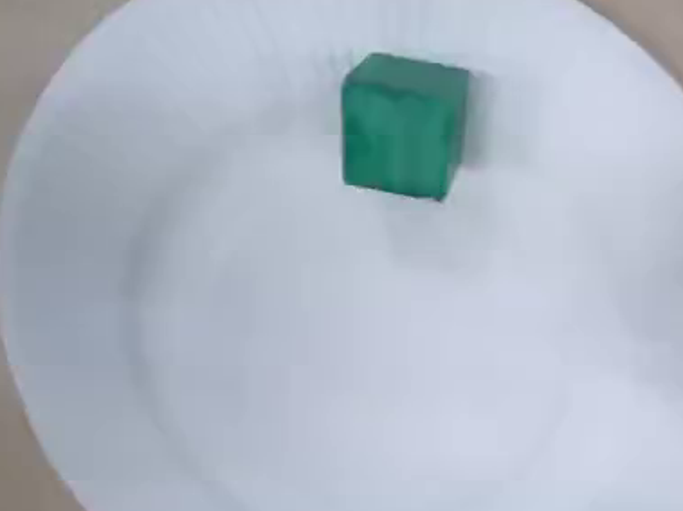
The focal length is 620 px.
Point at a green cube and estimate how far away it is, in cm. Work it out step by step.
Pixel: (402, 125)
Edge pixels: (392, 192), (411, 59)
Size in pixels = sqrt((411 - 392)**2 + (192 - 59)**2) = 134 px
Real size ~ 2.5 cm
Depth = focal length * real size / size in pixels = 620 * 2.5 / 134 = 11.6 cm
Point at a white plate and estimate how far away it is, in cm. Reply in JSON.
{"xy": [224, 414], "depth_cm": 17.2}
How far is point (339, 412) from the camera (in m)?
0.168
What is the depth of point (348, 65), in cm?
12.4
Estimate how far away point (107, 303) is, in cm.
16.0
